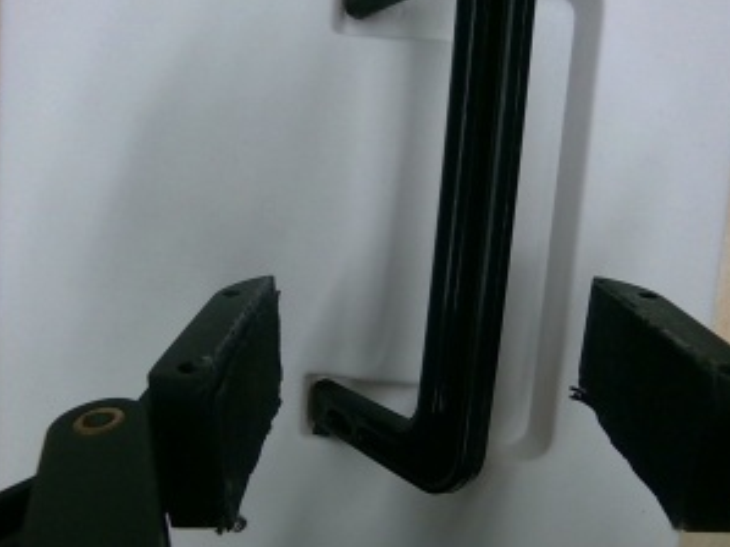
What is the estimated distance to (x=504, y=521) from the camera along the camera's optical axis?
13.0cm

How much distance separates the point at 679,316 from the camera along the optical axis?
0.080m

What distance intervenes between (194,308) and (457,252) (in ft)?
0.236

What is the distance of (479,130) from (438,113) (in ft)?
0.160

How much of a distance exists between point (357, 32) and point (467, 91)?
0.059 metres

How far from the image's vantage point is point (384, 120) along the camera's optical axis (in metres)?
0.125

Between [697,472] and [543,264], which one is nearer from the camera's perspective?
[697,472]

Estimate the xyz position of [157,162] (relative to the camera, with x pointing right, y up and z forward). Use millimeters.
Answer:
(-50, 27, 130)

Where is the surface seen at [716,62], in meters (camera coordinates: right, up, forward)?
(0.081, 0.049, 0.118)

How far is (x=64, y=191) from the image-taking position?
0.133 meters

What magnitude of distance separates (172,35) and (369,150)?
2.13 inches

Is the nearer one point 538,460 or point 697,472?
point 697,472

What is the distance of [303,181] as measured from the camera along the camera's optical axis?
0.418 ft

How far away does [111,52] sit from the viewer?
5.06 inches

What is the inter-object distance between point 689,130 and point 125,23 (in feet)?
0.443

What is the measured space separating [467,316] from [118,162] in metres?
0.093

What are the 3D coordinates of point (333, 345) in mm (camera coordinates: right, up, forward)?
(-8, -18, 130)

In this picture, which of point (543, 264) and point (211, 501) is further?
point (543, 264)

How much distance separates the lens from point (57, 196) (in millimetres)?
133

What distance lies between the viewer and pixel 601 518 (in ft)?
0.422

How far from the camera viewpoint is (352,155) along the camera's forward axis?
12.6cm
